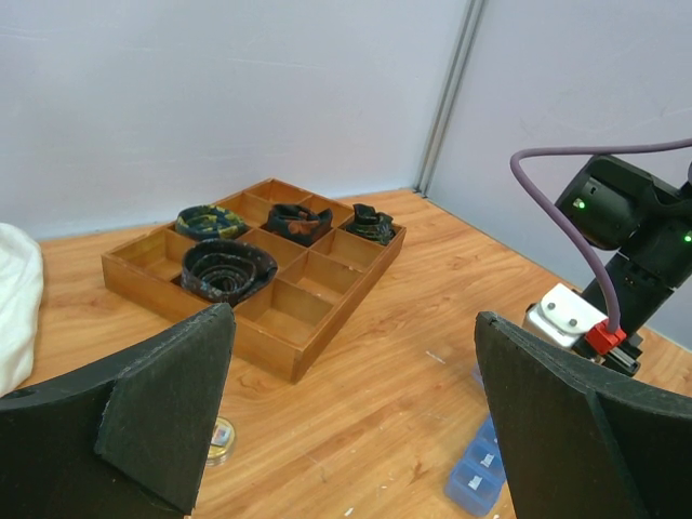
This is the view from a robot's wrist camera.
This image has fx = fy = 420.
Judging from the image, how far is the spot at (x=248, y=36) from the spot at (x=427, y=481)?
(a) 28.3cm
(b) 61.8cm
b
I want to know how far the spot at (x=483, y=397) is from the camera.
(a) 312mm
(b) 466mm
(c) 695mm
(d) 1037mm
b
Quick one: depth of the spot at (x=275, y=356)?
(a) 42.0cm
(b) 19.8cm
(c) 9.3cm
a
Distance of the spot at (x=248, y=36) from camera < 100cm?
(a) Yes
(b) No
a
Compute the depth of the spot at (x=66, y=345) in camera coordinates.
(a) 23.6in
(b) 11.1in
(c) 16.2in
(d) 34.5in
c
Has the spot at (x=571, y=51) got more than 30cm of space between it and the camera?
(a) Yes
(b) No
a
